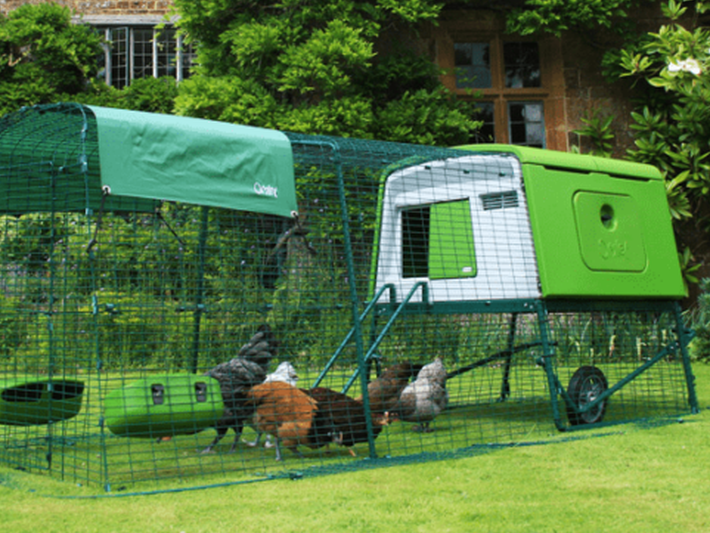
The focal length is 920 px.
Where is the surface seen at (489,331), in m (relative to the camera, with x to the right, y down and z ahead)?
(0.94, 0.45, 6.37)

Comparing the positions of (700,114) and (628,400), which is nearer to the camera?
(628,400)

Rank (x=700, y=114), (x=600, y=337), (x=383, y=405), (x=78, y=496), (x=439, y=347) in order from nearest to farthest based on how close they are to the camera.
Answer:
(x=78, y=496) → (x=383, y=405) → (x=439, y=347) → (x=600, y=337) → (x=700, y=114)

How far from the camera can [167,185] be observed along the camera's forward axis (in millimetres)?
4043

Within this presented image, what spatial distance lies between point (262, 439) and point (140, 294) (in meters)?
1.67

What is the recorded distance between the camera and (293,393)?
4467 millimetres

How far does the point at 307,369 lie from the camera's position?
578 cm

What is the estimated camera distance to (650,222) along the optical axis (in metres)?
6.02

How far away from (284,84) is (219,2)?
1484 mm

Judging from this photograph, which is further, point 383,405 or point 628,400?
point 628,400

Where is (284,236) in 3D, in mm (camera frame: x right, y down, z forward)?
(-354, -148, 4592)

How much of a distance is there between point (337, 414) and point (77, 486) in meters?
1.30

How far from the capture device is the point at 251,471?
4.31 metres

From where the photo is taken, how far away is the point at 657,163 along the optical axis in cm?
1141

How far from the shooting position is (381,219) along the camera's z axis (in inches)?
239

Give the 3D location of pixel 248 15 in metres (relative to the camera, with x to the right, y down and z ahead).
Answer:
(-1.30, -3.07, 11.19)

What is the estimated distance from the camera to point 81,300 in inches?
314

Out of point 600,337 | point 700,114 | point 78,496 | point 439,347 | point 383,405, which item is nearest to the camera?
point 78,496

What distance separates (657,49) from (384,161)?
7.26 metres

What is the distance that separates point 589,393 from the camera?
5881 millimetres

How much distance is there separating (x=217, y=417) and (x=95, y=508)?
898mm

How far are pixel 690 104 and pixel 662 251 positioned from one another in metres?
5.62

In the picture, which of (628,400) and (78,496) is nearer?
(78,496)
